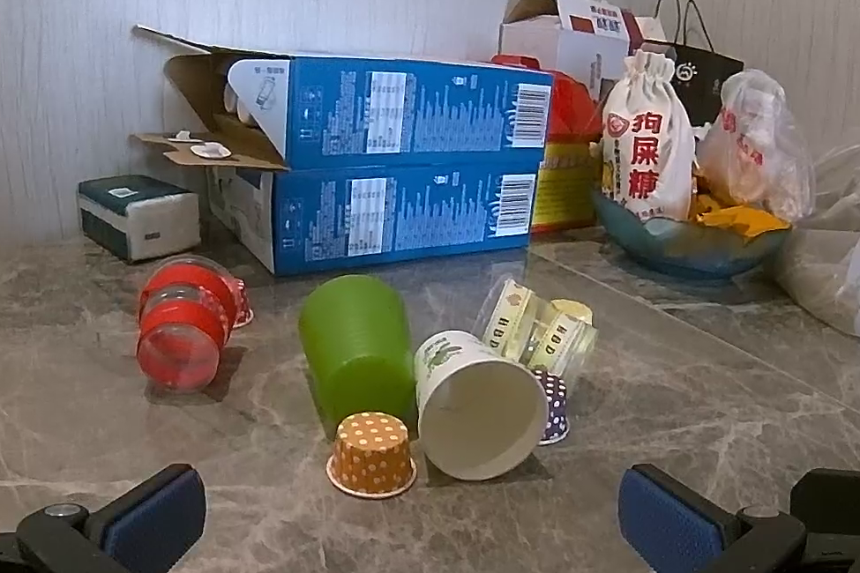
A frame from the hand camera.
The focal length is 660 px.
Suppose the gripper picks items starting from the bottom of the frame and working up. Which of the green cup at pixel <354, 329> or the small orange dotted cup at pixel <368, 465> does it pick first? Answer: The small orange dotted cup
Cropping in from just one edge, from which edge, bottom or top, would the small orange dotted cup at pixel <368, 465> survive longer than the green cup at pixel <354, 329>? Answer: Top
